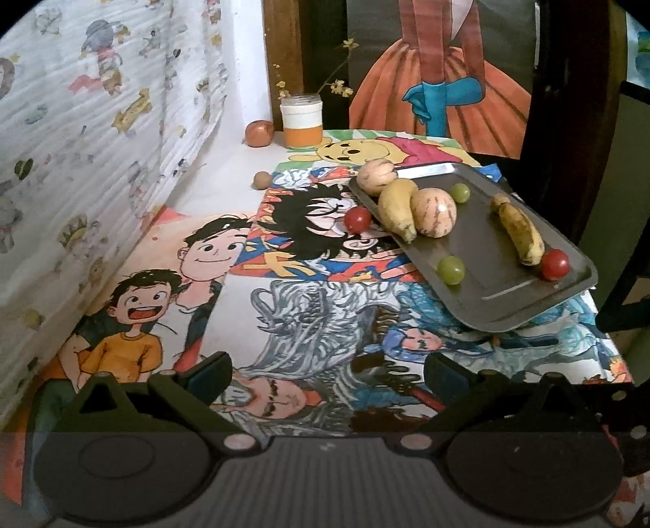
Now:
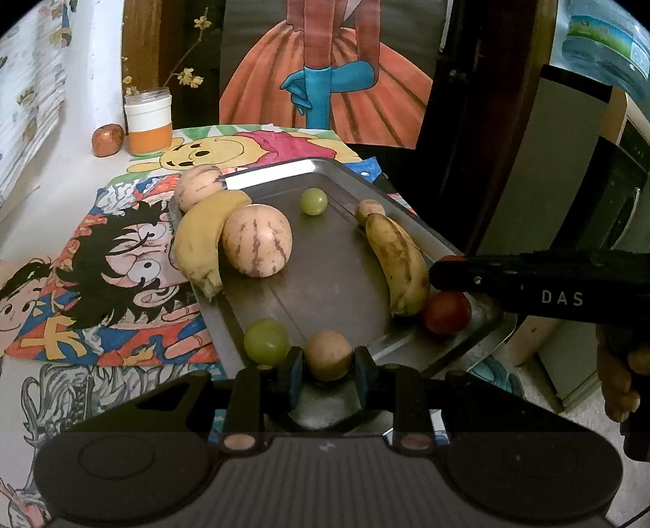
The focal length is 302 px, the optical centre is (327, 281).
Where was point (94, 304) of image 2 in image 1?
[309, 245]
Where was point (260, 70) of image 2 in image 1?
[384, 83]
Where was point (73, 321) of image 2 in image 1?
[293, 255]
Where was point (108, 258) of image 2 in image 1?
[309, 218]
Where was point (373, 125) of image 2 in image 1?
[483, 136]
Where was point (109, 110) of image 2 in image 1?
[256, 108]
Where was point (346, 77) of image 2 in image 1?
[458, 92]
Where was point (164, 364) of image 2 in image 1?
[381, 281]
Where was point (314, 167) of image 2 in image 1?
[453, 169]
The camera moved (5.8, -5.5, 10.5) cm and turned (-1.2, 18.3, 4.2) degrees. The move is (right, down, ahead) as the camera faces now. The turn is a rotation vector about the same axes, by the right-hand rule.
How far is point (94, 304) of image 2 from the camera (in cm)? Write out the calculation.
Same point in image 1: (309, 245)
Lens distortion: too large to triangulate
Estimated depth ≈ 17.4 cm
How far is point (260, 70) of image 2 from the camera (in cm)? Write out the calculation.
Same point in image 1: (384, 83)
Lens distortion: too large to triangulate
Estimated depth ≈ 61.2 cm
